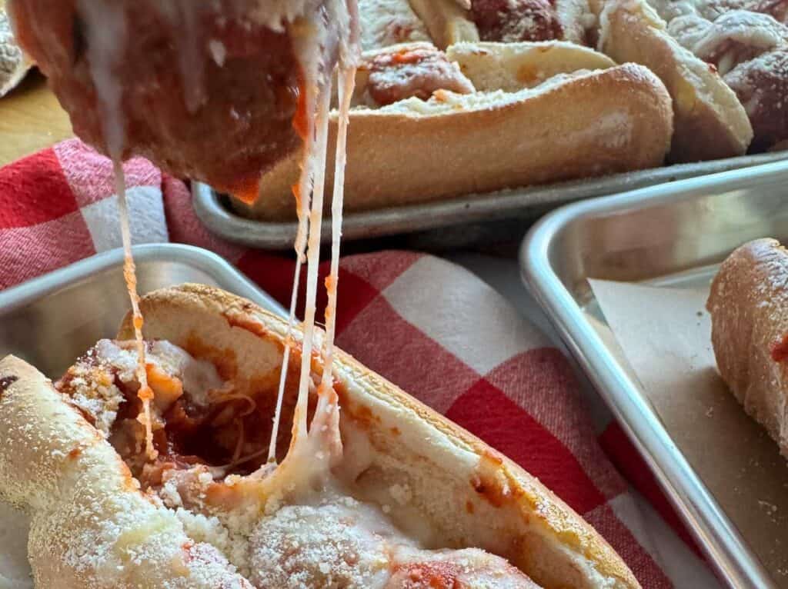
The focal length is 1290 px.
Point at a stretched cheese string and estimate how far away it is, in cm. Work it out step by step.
Pixel: (299, 236)
Endpoints: (274, 460), (315, 60)
Span in pixels = sqrt((315 - 274)^2 + (460 - 60)^2) = 402 px
Physical span: about 9.6 cm
Depth = focal length * physical span / span in pixels = 1290 * 9.6 / 402 = 30.8 cm
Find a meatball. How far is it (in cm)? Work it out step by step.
Pixel: (414, 74)
Endpoints: (369, 77), (462, 72)
Span in pixels = sqrt((462 - 369)^2 + (77 - 72)^2) = 93 px
Physical span: about 3.5 cm
Depth = focal length * physical span / span in pixels = 1290 * 3.5 / 93 = 48.5 cm
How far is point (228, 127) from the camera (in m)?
0.291
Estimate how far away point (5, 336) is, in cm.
41.1
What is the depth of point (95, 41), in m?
0.282
